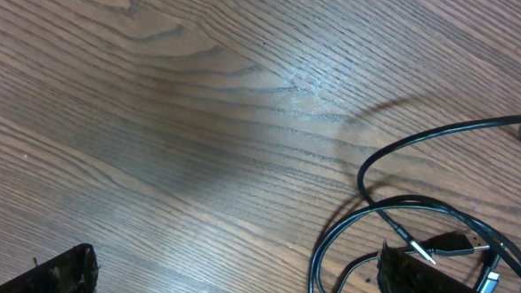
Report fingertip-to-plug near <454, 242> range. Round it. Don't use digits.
ten inches
